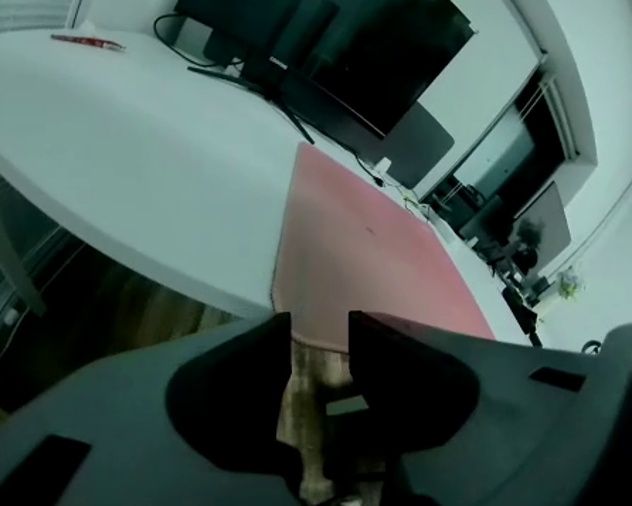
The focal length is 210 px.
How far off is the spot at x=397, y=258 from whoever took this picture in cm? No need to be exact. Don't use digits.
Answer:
Thirty centimetres.
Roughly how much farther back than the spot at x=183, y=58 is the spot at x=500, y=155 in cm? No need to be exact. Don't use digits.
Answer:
Sixty-two centimetres.
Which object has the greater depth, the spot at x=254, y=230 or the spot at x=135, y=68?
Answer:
The spot at x=135, y=68.
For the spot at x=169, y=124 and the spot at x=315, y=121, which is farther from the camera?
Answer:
The spot at x=315, y=121.
